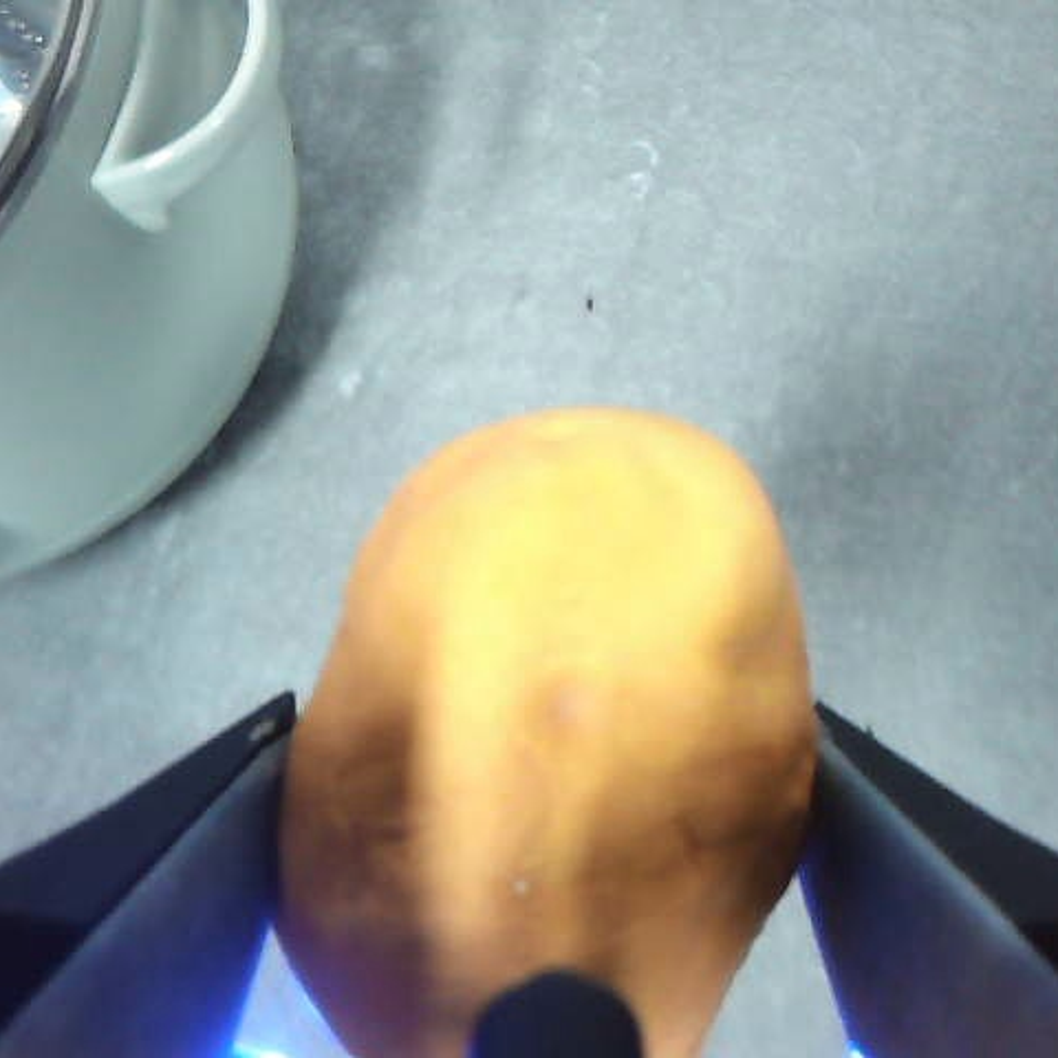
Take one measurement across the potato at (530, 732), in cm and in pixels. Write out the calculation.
Real span ~ 6.2 cm
Opposite edges: (294, 732), (816, 732)
Apparent span = 816 - 294 = 522 px
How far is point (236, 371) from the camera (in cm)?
31.4
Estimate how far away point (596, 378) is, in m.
0.332
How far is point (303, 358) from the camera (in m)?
0.350
